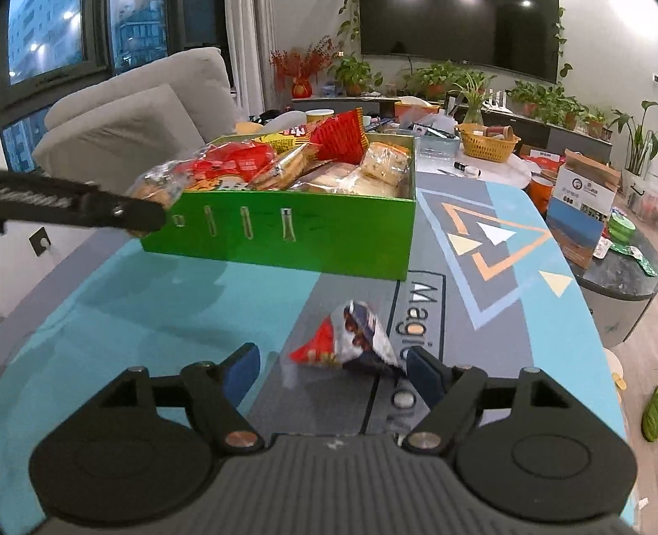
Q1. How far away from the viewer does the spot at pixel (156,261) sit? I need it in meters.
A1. 0.284 meters

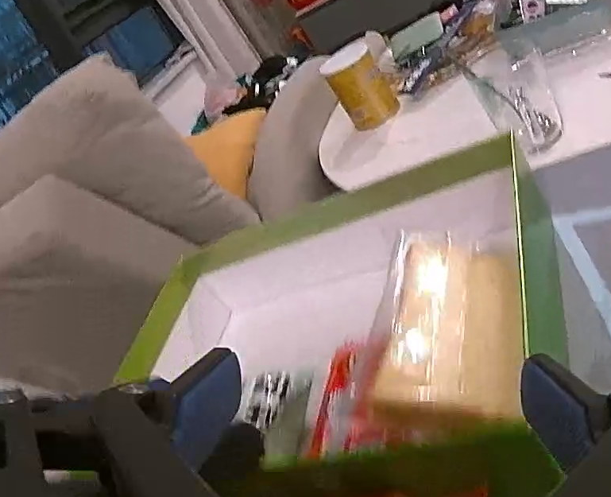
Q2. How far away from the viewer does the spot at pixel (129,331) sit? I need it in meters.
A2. 0.752 meters

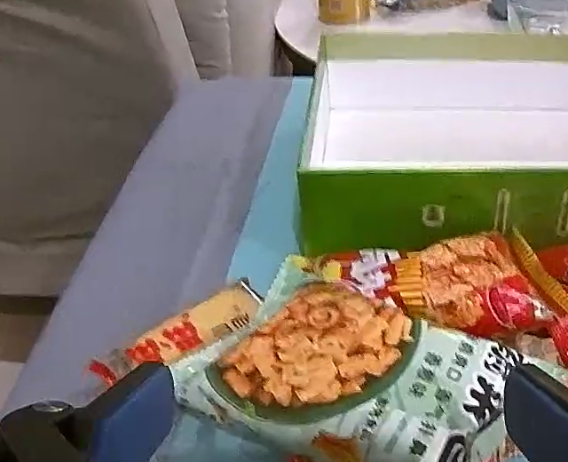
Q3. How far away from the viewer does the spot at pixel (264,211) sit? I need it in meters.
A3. 0.441 meters

